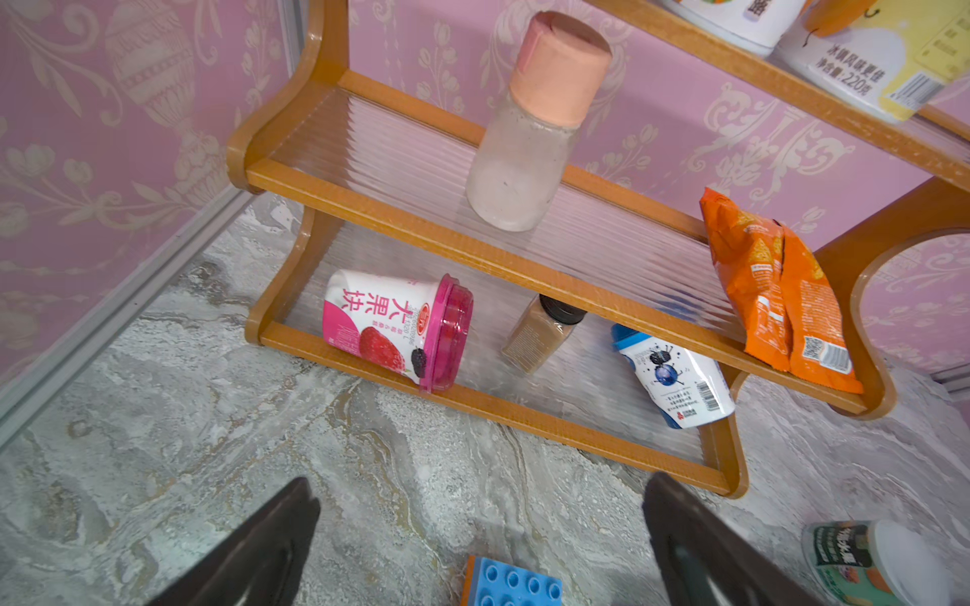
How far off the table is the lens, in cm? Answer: 32.5 centimetres
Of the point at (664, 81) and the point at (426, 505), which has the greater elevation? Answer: the point at (664, 81)
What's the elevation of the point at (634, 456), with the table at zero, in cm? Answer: 2.4 centimetres
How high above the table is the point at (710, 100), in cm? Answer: 19.5 centimetres
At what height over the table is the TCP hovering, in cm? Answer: 22.3 centimetres
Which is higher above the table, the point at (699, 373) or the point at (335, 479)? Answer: the point at (699, 373)
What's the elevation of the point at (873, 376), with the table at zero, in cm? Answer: 17.1 centimetres
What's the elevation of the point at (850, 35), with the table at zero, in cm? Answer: 30.9 centimetres
